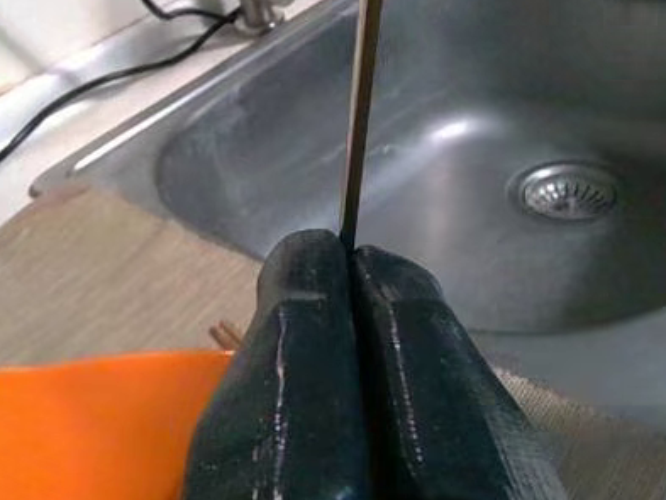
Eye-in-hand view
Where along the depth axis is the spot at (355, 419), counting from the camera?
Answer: about 0.064 meters
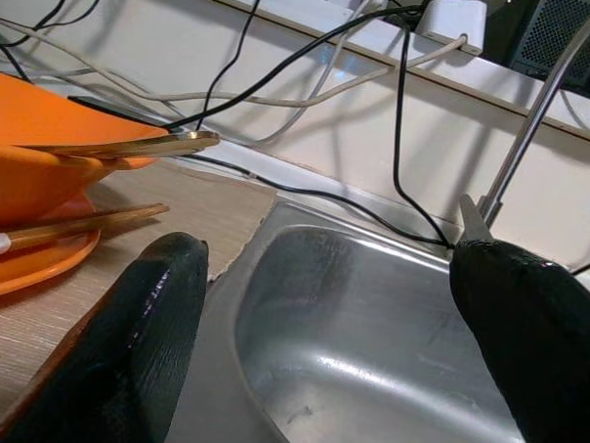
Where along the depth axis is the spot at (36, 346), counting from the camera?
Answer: about 0.129 meters
